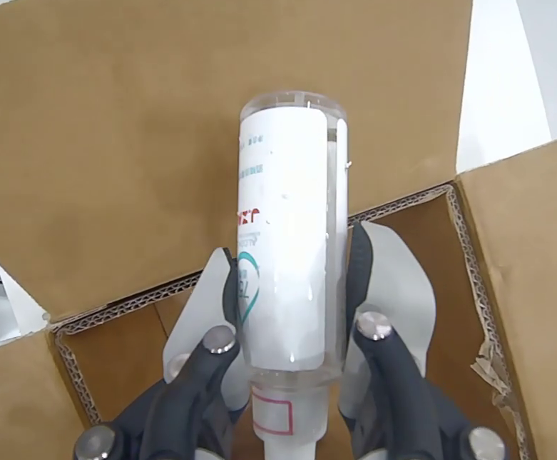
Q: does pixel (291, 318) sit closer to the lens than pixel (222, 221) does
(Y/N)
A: Y
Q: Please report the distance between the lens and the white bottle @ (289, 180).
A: 4.1 inches
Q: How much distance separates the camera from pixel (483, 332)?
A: 8.6 inches
